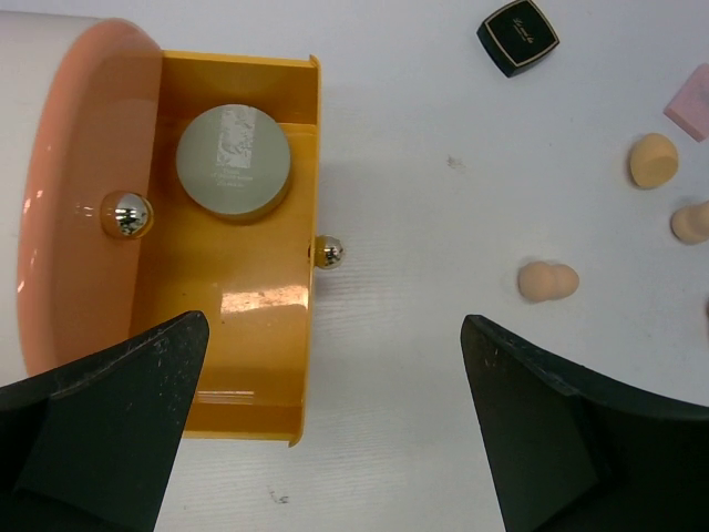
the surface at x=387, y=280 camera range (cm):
41
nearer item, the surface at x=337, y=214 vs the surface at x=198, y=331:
surface at x=198, y=331
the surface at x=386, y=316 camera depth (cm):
41
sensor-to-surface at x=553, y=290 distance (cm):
39
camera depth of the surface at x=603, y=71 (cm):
46
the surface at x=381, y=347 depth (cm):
41
